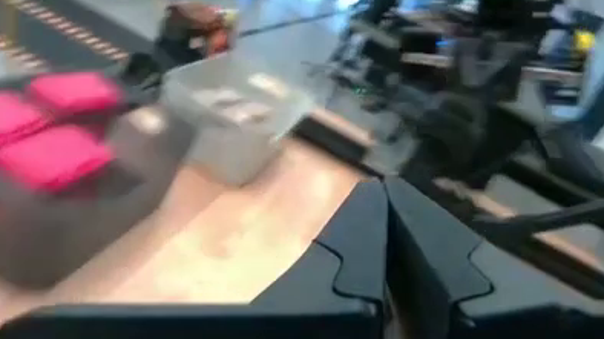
[request] How wide does the hand have to open to take the red lid at (60, 155)?
[reply] 64 mm
[request] Now determine: the red lid at (60, 155) or the light grey bin, which is farther from the camera?
[reply] The light grey bin
